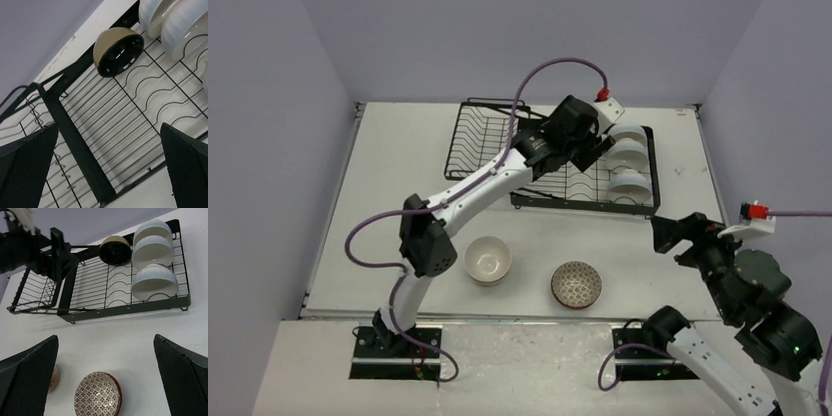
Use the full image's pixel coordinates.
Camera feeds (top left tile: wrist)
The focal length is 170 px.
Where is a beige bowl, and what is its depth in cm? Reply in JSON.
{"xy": [118, 51], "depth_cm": 36.5}
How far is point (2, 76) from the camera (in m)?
0.456
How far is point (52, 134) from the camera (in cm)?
12.9
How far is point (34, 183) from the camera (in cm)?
10.2
